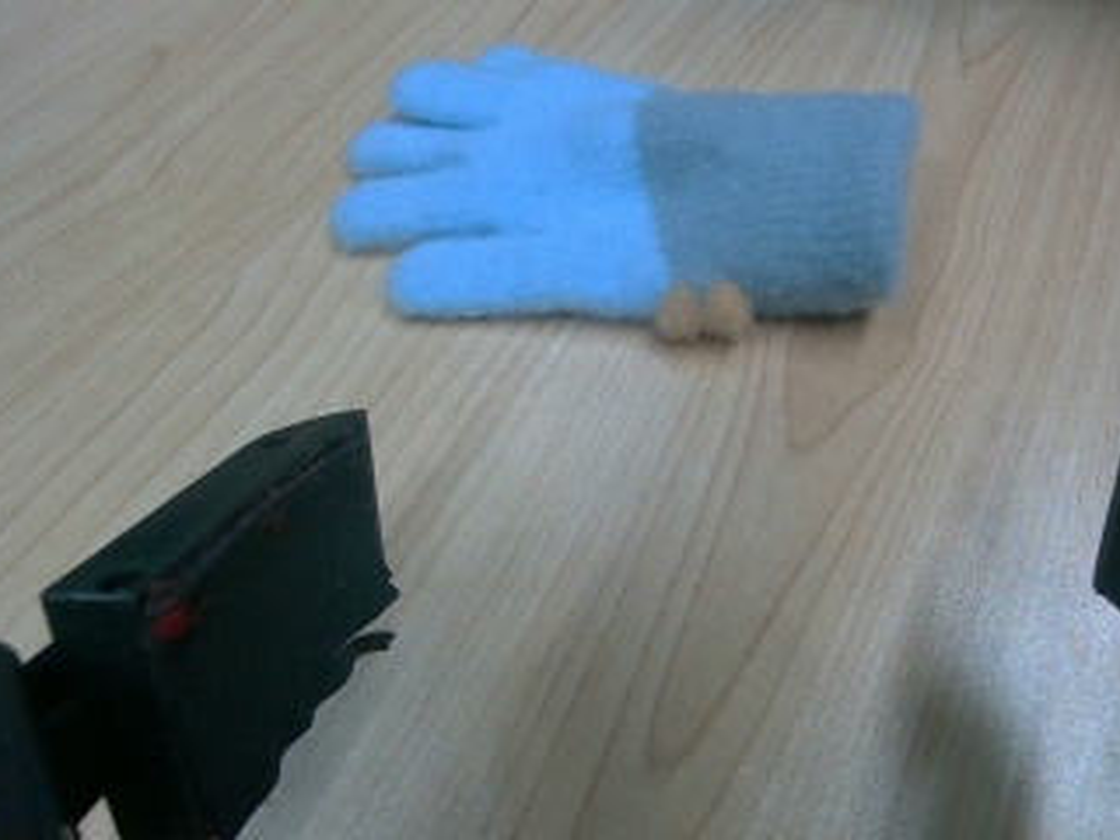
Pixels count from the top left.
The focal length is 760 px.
How long is the fuzzy light-blue glove located at (579, 190) please?
Answer: 4.8 inches
